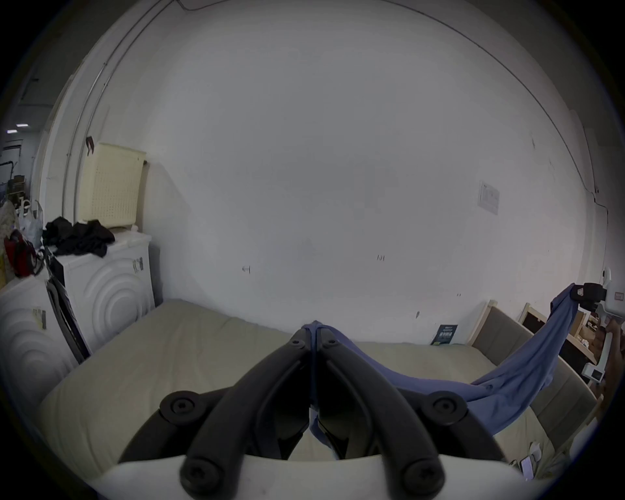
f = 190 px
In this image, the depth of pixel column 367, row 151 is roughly 77.7cm.
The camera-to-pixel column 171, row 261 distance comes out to 93.6cm.
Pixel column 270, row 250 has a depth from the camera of 89.0cm.
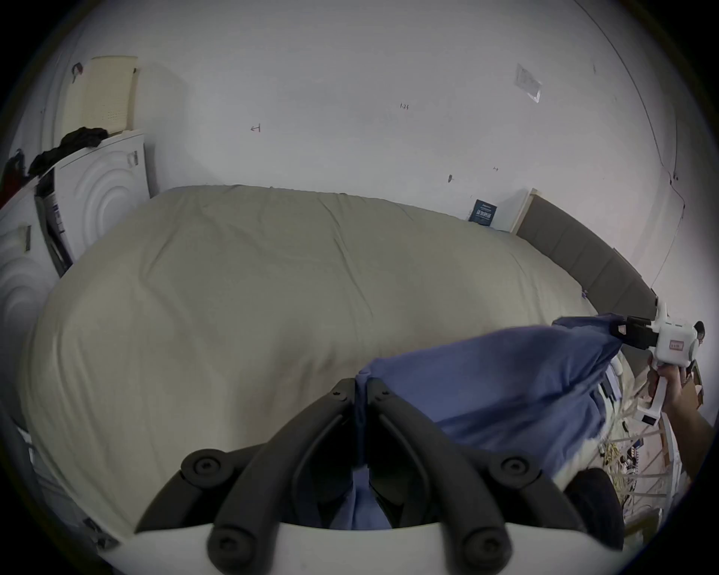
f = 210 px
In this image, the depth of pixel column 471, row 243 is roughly 74.6cm.
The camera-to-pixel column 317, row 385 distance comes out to 25.1cm.
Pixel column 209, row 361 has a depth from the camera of 23.2cm.
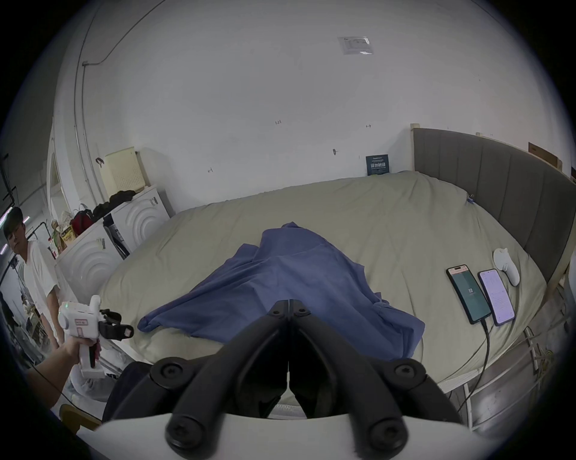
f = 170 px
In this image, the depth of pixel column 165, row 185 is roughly 140.9cm.
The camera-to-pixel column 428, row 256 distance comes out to 35.7cm.
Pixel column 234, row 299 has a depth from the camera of 37.3cm.
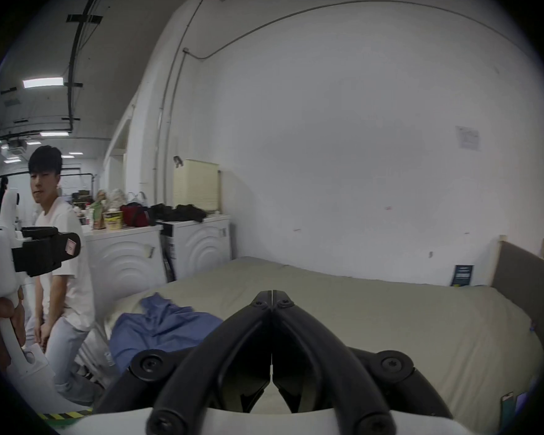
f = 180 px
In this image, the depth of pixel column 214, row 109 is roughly 174.6cm.
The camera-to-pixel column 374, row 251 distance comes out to 103.8cm.
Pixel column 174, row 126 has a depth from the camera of 178.1cm.
